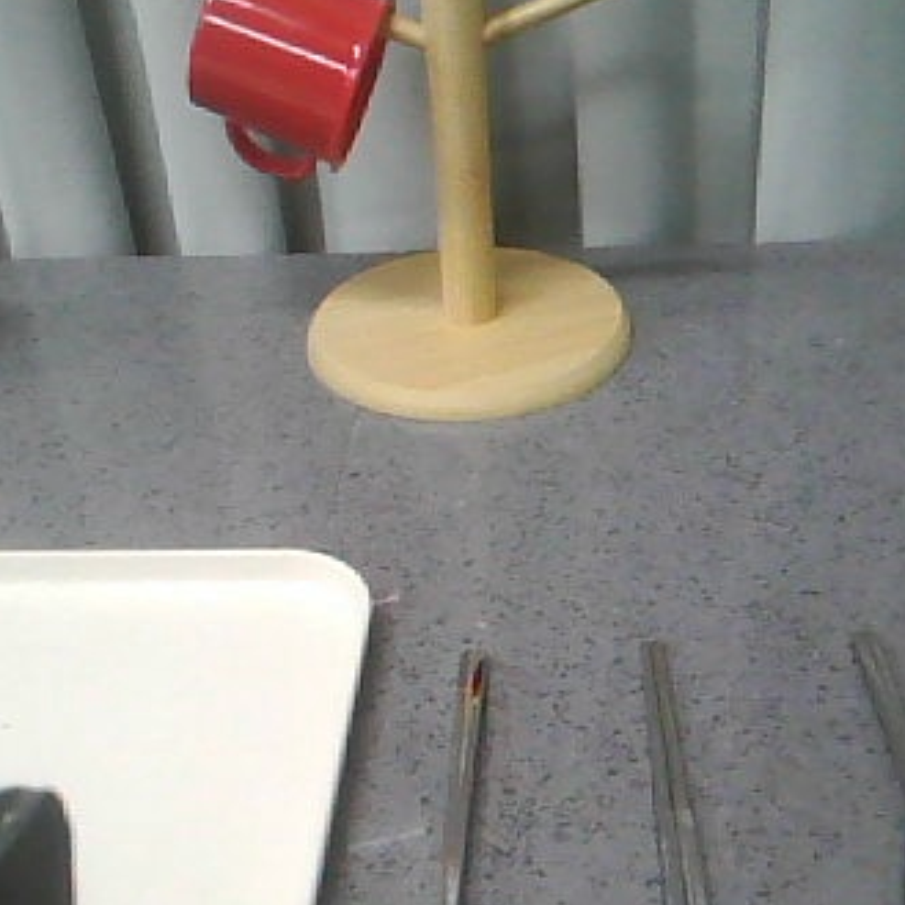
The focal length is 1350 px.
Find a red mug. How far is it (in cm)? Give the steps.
Pixel: (290, 39)
Edge pixels: (192, 36), (366, 97)
Size in pixels = sqrt((366 - 192)**2 + (97 - 36)**2) = 184 px
Actual size ~ 7.0 cm
Depth = focal length * actual size / size in pixels = 1350 * 7.0 / 184 = 51.4 cm
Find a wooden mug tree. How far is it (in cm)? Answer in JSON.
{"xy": [466, 331], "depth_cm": 61.1}
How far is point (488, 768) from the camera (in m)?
0.409
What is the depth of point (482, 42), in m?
0.552
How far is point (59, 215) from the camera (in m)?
0.715
